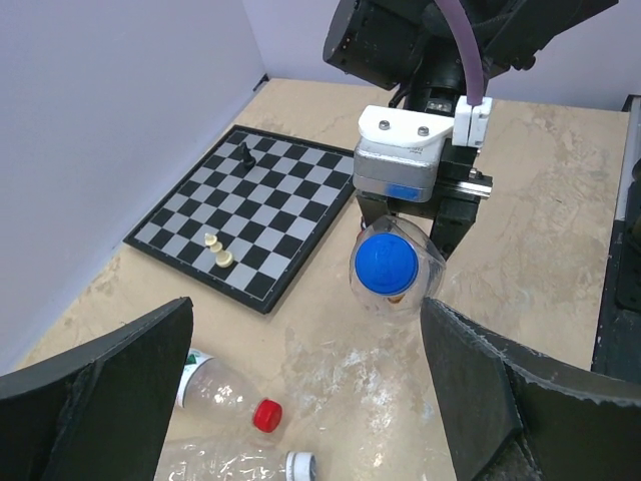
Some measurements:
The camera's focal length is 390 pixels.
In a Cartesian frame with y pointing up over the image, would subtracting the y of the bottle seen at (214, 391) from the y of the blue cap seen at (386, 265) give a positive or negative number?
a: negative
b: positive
b

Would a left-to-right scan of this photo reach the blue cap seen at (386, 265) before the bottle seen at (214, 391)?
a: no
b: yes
a

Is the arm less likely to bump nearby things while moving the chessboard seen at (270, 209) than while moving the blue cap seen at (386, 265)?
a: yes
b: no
b

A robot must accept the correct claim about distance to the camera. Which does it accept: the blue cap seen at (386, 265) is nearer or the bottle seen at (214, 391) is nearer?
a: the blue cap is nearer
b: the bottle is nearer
a

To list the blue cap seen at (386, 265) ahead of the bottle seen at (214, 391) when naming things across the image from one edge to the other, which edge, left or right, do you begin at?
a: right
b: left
a

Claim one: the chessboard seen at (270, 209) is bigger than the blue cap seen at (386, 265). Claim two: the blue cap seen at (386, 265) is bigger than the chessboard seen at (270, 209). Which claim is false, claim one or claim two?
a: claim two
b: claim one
a

